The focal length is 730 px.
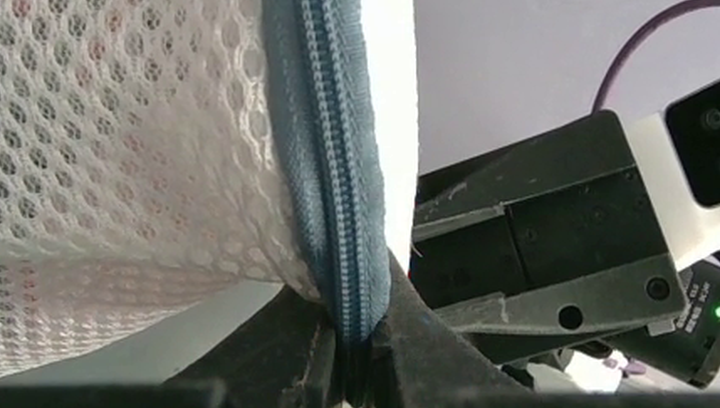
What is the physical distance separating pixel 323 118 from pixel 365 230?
1.7cm

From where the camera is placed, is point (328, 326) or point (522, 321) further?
point (522, 321)

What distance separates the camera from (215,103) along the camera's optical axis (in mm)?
99

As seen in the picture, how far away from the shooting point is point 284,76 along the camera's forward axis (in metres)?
0.093

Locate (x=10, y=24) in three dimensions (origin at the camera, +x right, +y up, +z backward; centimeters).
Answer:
(-5.0, 2.6, -10.3)

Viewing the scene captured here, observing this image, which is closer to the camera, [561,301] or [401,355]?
[401,355]

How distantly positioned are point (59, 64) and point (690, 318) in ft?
0.962

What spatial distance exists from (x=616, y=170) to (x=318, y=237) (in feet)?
0.581

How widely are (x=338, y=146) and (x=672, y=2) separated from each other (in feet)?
2.039

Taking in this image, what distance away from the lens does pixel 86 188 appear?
0.373 ft

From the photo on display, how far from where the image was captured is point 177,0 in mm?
98

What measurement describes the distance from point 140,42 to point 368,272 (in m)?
0.046

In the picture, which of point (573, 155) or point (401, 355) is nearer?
point (401, 355)

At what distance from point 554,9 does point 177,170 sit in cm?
63.3

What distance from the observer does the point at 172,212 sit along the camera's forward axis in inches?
4.43

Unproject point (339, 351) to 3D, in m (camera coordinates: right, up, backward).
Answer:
(-0.002, -0.017, -0.085)

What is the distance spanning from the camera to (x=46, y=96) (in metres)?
0.107

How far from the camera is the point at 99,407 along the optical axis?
3.4 centimetres

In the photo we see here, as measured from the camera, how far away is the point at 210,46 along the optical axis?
3.81 inches

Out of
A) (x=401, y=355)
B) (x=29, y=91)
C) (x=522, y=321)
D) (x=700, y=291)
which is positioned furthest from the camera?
(x=700, y=291)

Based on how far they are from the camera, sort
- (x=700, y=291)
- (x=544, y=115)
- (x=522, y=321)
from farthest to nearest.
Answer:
1. (x=544, y=115)
2. (x=700, y=291)
3. (x=522, y=321)

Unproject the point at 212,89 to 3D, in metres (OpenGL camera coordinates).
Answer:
(-0.020, 0.016, -0.099)

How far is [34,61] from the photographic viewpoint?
0.349 feet
